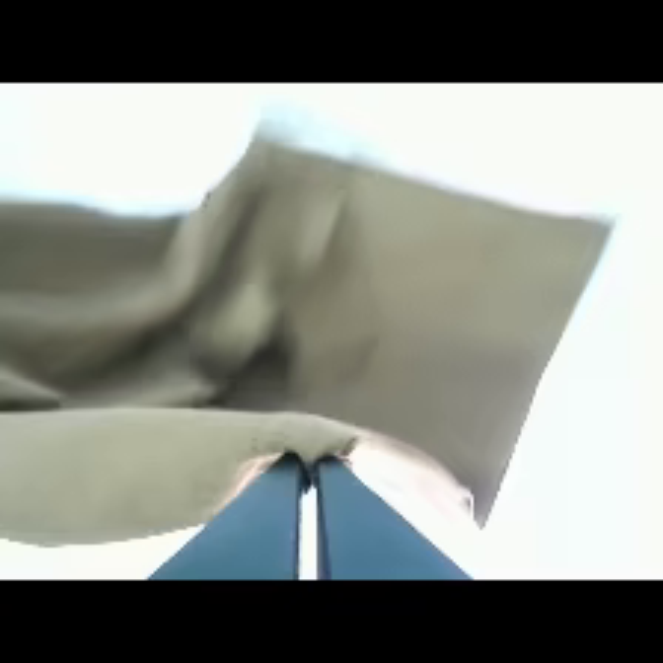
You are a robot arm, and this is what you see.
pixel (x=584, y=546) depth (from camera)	36 centimetres
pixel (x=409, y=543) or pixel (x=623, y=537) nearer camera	pixel (x=409, y=543)
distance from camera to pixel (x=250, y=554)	11 centimetres
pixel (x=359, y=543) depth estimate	11 centimetres
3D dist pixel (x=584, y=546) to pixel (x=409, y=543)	29 centimetres
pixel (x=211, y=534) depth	11 centimetres
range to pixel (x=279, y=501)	13 centimetres
